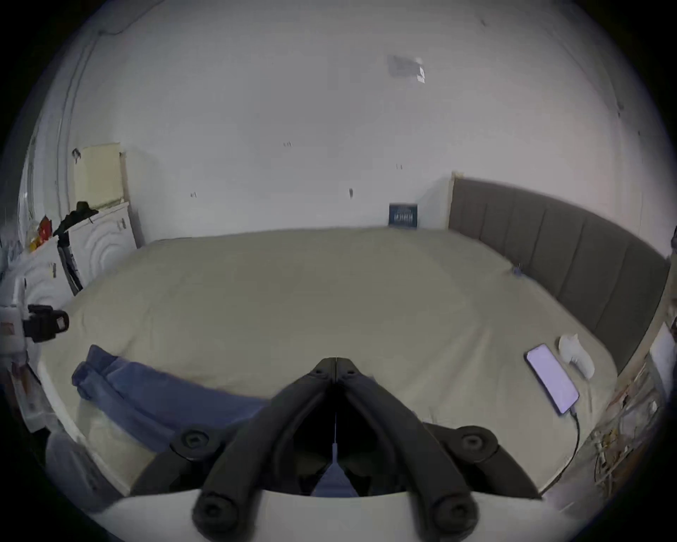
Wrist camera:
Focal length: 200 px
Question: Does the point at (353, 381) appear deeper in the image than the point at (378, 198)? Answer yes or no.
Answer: No.

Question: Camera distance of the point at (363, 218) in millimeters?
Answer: 1105mm.

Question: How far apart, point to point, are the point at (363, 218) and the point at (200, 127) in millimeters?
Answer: 1155mm.

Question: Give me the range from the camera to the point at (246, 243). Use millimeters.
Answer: 910mm.

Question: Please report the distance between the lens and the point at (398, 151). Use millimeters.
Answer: 949mm.

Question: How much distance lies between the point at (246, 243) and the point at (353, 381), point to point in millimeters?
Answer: 966mm.

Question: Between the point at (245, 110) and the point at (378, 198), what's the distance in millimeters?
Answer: 921mm.

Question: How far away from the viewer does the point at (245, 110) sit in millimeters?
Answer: 802mm.

